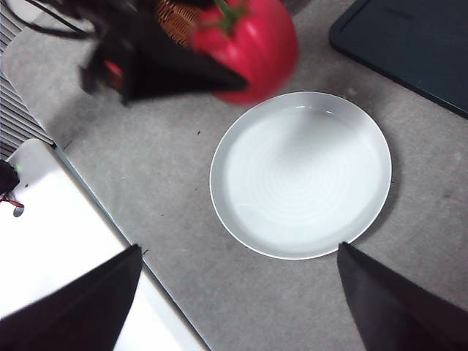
* **the white plate at [301, 171] depth value:** 35 centimeters
* **breadth of the white plate at [301, 171]:** 18 centimeters
